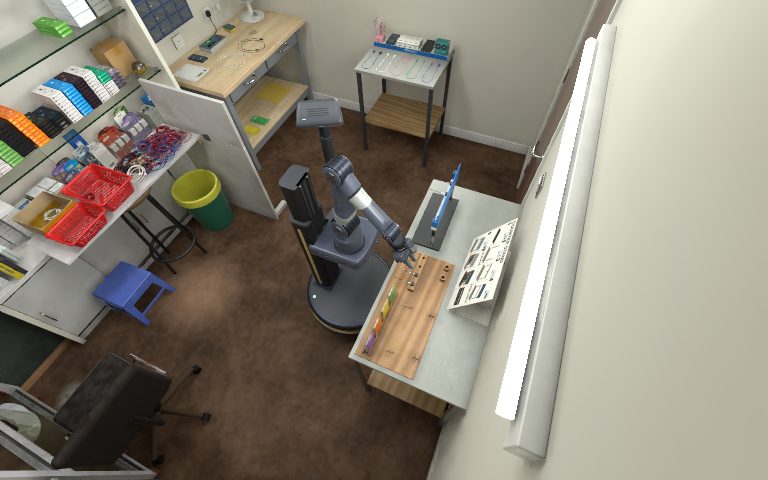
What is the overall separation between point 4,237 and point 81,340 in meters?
0.808

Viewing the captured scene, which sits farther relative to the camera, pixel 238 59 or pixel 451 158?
pixel 451 158

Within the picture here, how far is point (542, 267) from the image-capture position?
25.89 inches

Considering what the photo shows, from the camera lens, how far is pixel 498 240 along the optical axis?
1.587m

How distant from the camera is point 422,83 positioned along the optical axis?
255.3 centimetres

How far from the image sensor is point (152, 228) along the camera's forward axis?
104.89 inches

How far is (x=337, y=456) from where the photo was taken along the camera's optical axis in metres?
2.025

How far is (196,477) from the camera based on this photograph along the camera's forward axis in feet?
6.534

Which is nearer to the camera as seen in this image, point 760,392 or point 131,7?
point 760,392

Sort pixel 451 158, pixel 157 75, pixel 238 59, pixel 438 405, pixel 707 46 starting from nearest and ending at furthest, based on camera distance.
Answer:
pixel 707 46
pixel 438 405
pixel 157 75
pixel 238 59
pixel 451 158

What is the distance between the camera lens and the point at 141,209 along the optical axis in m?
2.528

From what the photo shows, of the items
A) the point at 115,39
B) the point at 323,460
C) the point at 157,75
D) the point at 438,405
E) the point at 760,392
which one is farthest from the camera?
the point at 157,75

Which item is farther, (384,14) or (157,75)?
(384,14)

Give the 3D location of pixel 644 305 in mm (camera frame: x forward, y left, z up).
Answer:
(363, -267, -67)

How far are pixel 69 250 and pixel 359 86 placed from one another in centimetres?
215.4

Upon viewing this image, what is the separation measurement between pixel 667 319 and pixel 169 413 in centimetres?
249.8

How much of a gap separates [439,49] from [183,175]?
7.036 ft

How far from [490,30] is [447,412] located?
254.1cm

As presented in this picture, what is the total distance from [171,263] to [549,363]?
292.2cm

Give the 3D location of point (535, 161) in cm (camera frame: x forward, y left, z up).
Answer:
(227.7, -97.3, 50.4)

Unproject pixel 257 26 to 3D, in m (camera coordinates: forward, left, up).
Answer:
(3.010, 1.073, 1.812)

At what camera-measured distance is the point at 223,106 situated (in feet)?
6.643

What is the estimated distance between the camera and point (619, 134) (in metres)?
0.657
